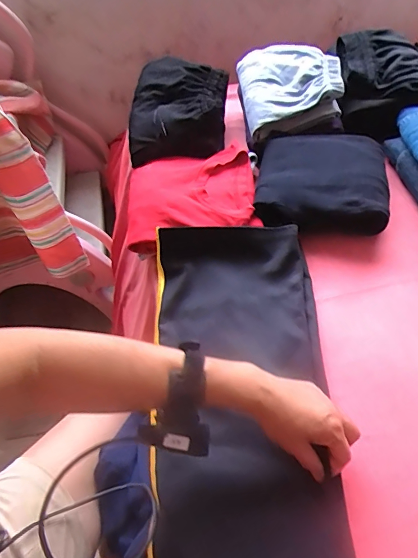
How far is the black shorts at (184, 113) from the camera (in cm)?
83.5
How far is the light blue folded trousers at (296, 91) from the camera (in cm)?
83.2
